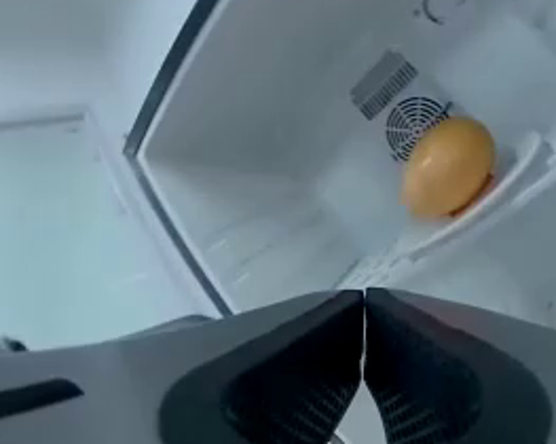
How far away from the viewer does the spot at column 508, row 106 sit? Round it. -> 27 cm
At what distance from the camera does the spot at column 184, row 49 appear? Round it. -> 24 cm
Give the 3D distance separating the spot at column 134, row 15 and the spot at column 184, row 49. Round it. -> 184 cm
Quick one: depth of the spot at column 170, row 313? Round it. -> 191 cm
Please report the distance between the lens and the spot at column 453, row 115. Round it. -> 31 cm
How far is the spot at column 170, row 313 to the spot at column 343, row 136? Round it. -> 177 cm
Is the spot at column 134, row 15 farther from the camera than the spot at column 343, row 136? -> Yes
